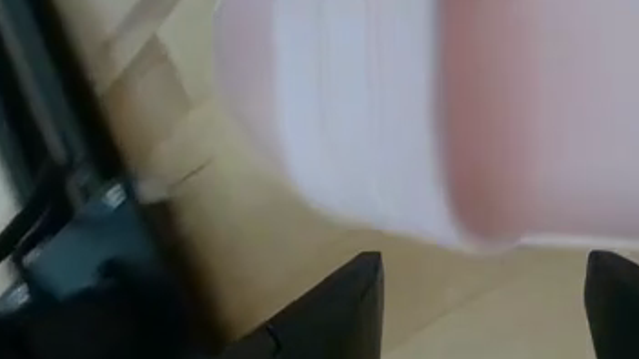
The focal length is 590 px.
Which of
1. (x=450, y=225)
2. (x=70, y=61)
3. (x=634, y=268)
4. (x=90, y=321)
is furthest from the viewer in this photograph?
(x=70, y=61)

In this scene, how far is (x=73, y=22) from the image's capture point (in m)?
0.345

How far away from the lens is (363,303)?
0.291 ft

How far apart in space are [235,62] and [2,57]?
19.7 cm

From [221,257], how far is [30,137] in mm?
138

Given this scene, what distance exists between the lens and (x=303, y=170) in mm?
182

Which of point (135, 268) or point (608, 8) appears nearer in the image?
point (608, 8)

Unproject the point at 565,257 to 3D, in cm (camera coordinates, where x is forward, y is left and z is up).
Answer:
(17.7, -7.7, -2.5)

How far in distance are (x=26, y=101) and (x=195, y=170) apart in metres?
0.122

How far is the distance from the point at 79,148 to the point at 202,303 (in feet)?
0.327

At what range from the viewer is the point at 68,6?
34.7 centimetres

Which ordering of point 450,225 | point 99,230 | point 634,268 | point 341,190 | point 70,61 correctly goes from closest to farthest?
point 634,268 < point 450,225 < point 341,190 < point 99,230 < point 70,61

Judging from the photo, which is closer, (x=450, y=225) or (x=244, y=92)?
(x=450, y=225)

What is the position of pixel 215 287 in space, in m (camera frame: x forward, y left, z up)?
(0.282, 0.046, -0.049)

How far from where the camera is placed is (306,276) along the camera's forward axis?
24.7 cm

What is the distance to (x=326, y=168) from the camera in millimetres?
171

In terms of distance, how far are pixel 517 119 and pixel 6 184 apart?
0.990 feet

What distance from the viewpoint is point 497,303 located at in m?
0.193

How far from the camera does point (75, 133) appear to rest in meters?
0.315

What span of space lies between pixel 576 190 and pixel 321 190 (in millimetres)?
74

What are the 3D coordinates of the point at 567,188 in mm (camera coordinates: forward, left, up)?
(147, -65, -2)

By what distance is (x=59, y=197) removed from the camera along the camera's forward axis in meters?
0.320

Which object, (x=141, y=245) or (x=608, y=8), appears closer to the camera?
(x=608, y=8)
